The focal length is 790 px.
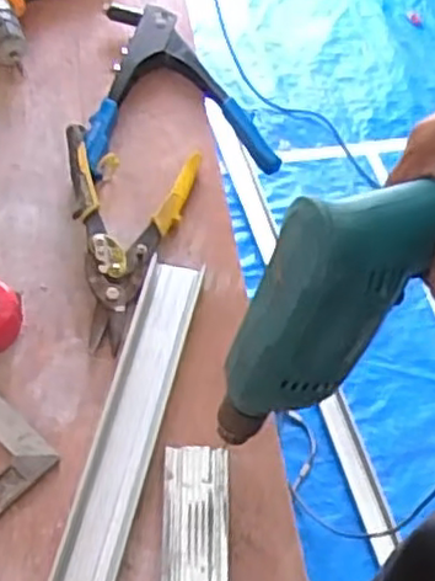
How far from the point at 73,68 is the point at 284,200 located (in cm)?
86.0

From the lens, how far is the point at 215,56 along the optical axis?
6.047ft

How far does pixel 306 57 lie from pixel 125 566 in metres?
1.558

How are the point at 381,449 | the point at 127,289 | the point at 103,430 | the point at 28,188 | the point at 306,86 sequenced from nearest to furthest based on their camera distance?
1. the point at 103,430
2. the point at 127,289
3. the point at 28,188
4. the point at 381,449
5. the point at 306,86

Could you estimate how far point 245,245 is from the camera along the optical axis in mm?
1644

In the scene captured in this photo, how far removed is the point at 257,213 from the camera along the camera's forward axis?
5.428ft

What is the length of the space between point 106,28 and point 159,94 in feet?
0.364

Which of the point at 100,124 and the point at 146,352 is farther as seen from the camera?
the point at 100,124

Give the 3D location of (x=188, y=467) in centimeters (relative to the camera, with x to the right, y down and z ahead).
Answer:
(-2.3, 14.0, 61.6)

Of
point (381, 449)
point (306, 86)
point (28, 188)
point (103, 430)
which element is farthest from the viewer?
point (306, 86)

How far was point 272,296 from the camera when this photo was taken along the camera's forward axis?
0.425 m

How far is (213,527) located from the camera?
597 mm

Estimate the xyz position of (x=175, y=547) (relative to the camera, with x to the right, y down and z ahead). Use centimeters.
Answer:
(-3.2, 19.3, 58.2)

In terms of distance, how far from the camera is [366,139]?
70.19 inches

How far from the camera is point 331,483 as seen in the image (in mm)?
1341

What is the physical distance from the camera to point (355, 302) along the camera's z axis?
1.324 feet

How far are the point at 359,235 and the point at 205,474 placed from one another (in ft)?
0.976

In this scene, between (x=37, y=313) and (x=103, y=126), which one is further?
(x=103, y=126)

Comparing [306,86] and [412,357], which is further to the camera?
[306,86]

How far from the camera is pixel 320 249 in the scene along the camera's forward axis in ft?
1.261

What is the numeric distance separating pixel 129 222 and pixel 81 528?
0.311 metres

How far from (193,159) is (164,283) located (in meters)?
0.138

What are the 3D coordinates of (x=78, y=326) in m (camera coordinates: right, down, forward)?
(-0.125, 0.033, 0.700)
